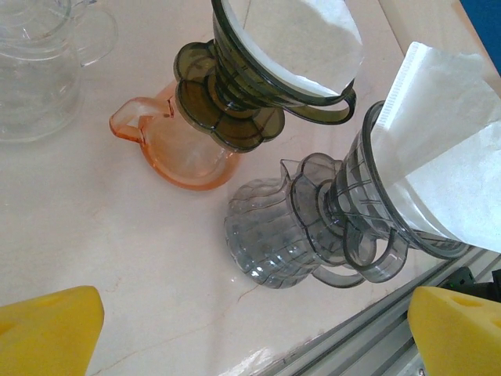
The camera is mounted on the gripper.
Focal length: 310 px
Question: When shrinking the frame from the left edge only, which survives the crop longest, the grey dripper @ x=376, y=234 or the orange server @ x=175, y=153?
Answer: The grey dripper

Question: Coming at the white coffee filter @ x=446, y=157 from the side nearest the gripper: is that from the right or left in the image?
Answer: Left

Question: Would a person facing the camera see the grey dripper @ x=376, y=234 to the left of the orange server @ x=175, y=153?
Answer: Yes

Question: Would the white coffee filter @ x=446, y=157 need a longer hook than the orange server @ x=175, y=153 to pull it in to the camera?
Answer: No

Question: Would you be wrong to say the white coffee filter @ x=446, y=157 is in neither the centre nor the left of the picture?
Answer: No

